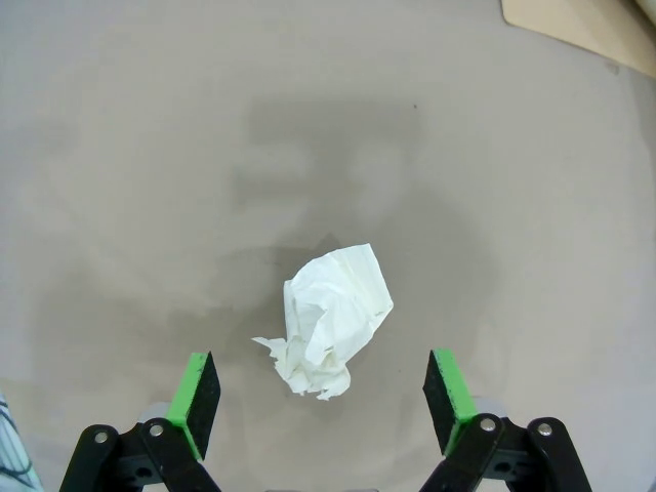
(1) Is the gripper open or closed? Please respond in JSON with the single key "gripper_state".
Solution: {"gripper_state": "open"}
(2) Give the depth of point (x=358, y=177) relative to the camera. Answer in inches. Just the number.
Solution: 6.5
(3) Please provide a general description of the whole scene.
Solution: A crumpled white item resembling paper or tissue lies on a plain, light greyish surface marked by soft shadows. Two black gripper fingers with green parts are visible at the bottom of the view. A beige object is partly visible in the upper right corner, and a pale object with dark lines is partly visible at the lower left edge.
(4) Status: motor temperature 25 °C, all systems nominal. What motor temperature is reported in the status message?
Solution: 25 °C
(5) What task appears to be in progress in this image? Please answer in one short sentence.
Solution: The gripper appears to be positioned to pick up a crumpled piece of white paper or tissue.
